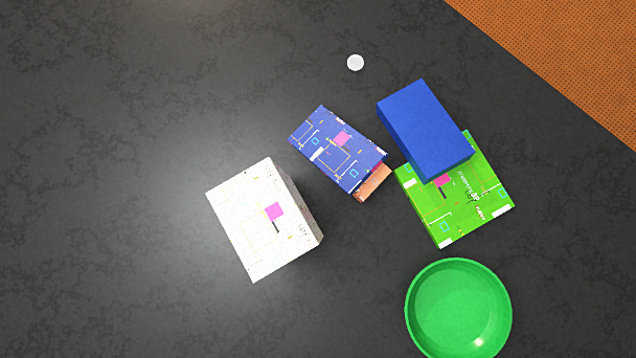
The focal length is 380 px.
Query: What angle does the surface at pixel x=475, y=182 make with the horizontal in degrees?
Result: 0
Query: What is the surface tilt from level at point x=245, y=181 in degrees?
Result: 0
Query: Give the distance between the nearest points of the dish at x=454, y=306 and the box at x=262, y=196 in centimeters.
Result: 10.6
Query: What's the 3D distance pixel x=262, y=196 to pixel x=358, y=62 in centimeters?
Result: 24.3
